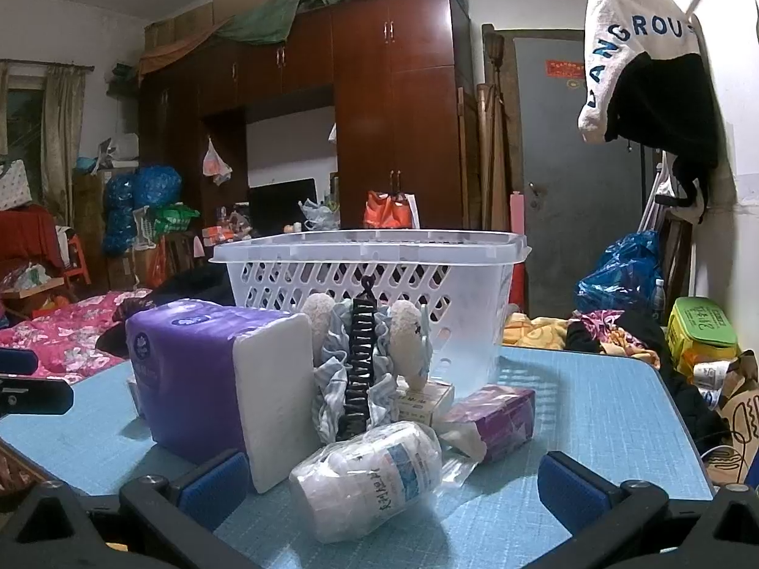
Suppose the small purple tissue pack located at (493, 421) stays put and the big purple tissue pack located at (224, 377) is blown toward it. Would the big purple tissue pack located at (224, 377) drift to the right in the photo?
yes
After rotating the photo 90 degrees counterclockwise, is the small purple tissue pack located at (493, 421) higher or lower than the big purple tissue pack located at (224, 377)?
higher
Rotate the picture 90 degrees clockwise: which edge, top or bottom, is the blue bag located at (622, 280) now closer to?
bottom
